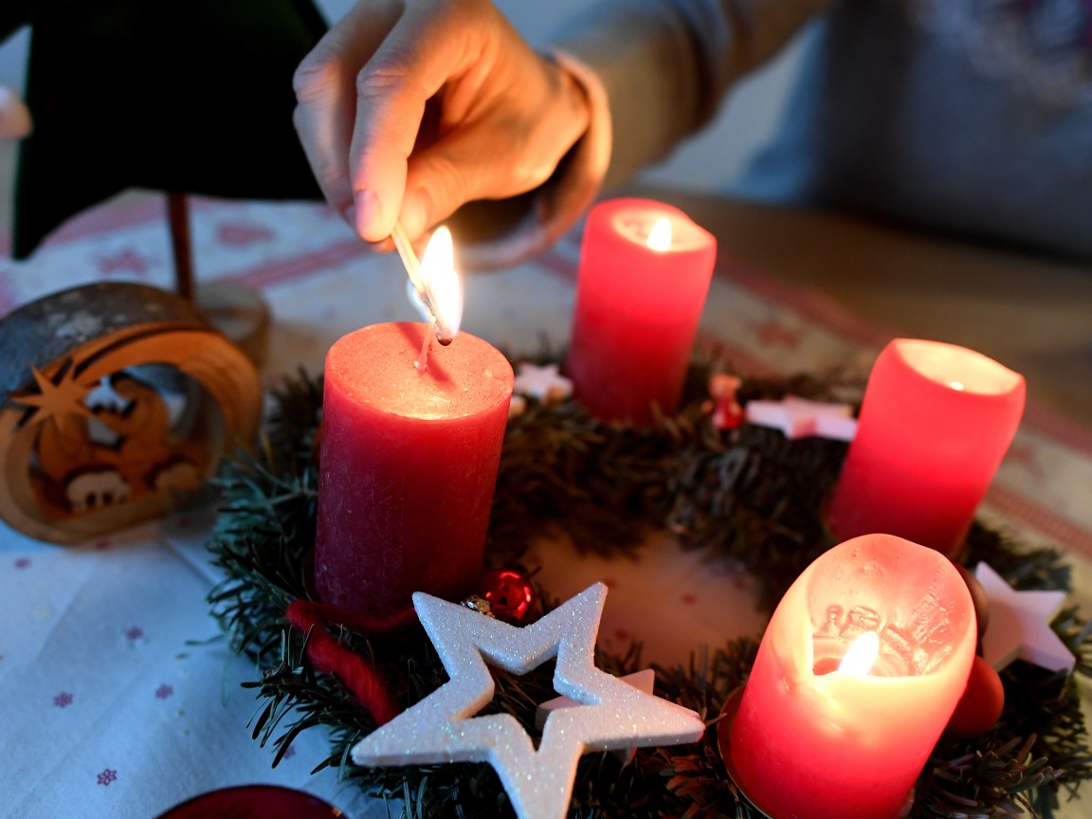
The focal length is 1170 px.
<question>will need to grip the red pillar candle at pixel (407,459), how wide is it
Reply in plain English.</question>
<answer>Around 5.0 cm, I'd say.</answer>
<question>Work out which of the pink star ornament at pixel (804,417) and the tall red candle at pixel (852,708) is closer to the camera. Reply in plain English.</question>
<answer>The tall red candle, I think.</answer>
<question>wondering how long the pink star ornament at pixel (804,417) is
Reply in plain English.</question>
<answer>Around 4.2 cm, longest side.</answer>
<question>What's the distance to the red pillar candle at pixel (407,459) from the camera position? Reply in plain English.</question>
<answer>It's about 32.5 cm away.</answer>
